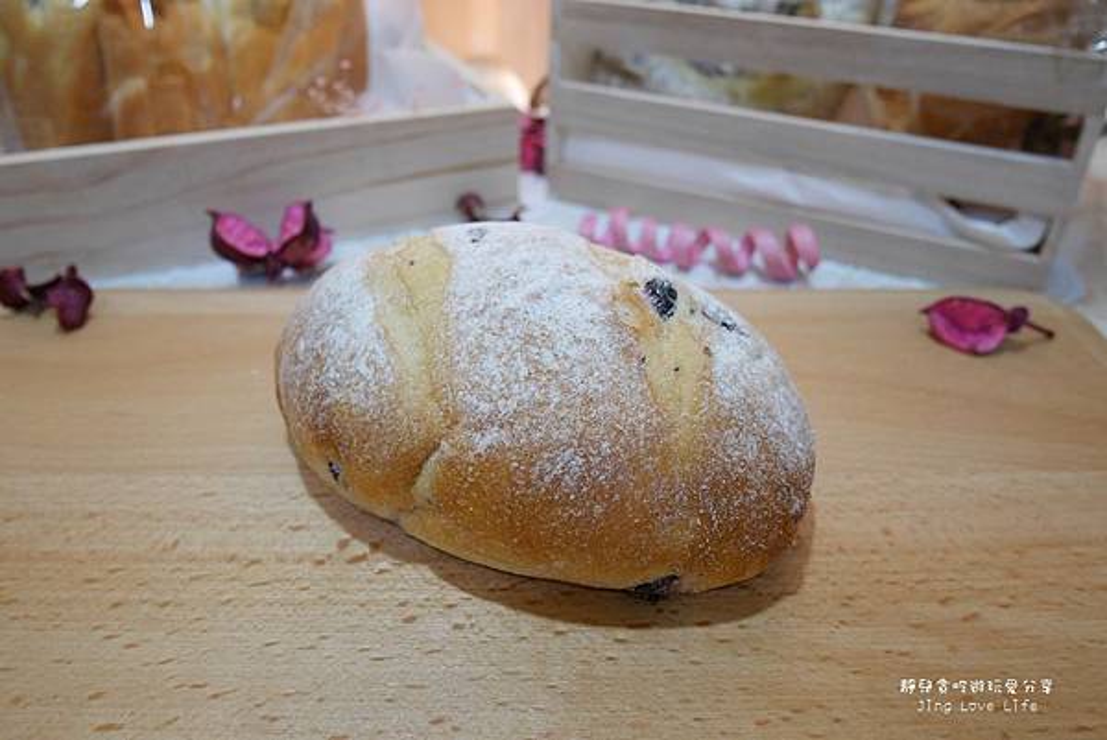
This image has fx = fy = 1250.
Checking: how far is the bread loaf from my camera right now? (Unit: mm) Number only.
346
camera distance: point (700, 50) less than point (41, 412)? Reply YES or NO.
NO
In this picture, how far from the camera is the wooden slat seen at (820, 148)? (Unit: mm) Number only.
529
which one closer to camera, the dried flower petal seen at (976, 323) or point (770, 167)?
dried flower petal seen at (976, 323)
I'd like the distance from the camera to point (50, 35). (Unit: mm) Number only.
482
